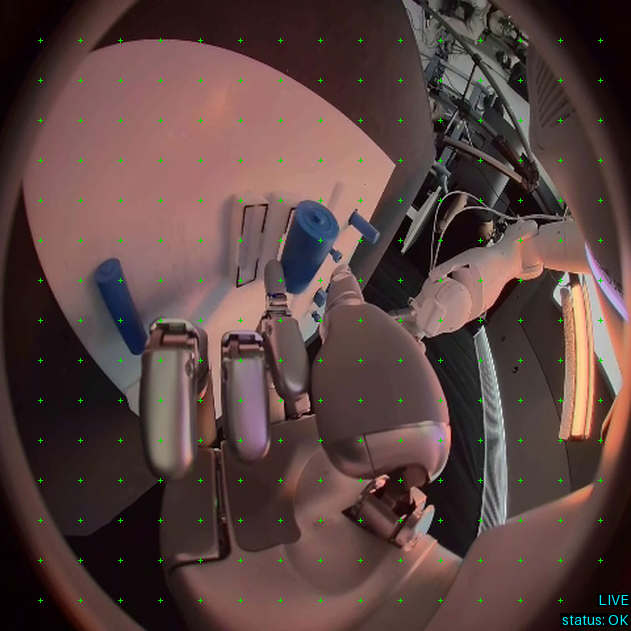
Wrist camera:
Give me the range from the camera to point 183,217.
Maybe 77 mm.

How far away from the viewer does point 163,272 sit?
84 mm.

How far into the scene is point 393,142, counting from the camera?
I'd estimate 196 mm.

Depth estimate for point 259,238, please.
Looks like 118 mm.

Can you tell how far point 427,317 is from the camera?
Roughly 286 mm from the viewpoint.

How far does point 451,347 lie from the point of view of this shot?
The depth is 1634 mm.

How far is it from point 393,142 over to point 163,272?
~301 mm

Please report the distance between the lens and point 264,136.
Looks like 83 mm.

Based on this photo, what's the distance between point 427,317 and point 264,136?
330 mm or so.

